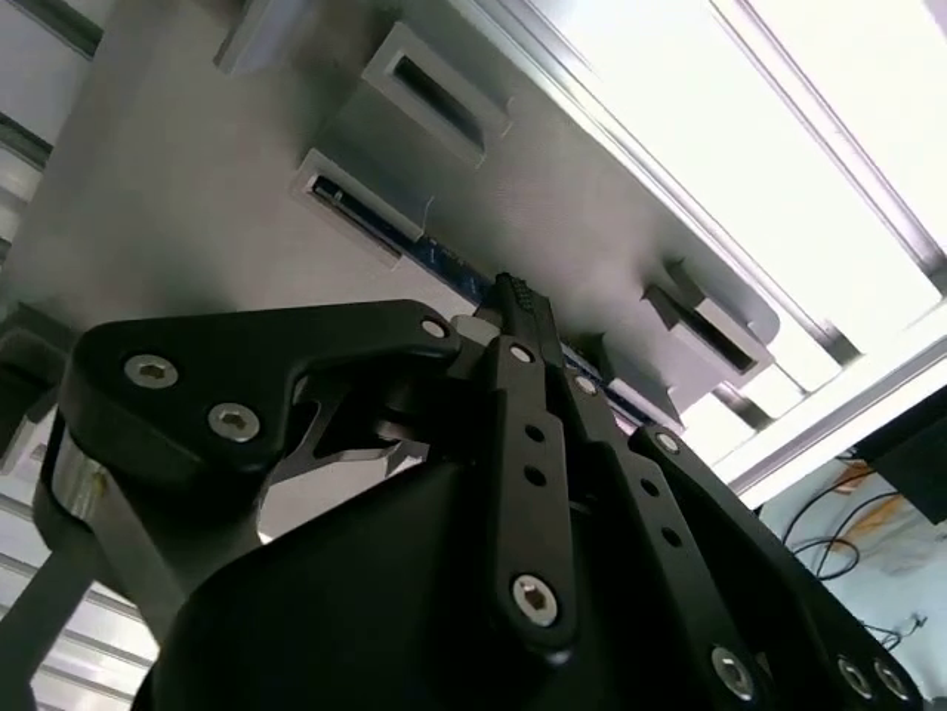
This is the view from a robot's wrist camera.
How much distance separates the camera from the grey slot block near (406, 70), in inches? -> About 5.6 in.
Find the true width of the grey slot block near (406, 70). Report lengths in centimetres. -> 1.5 cm, roughly.
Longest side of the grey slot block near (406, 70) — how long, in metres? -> About 0.034 m.
